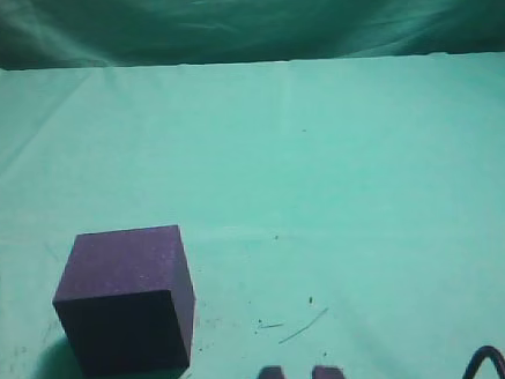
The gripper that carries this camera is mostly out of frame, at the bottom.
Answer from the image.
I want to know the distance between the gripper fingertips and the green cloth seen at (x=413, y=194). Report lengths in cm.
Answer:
About 31.0 cm.
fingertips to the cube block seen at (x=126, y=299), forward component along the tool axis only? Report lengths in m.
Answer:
About 0.127 m.
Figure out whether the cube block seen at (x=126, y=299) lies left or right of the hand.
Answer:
Left.
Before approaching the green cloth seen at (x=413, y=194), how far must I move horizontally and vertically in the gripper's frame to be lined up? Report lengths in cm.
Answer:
Right: 9.2 cm, down: 6.6 cm.
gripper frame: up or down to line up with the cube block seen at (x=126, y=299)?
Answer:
Down.
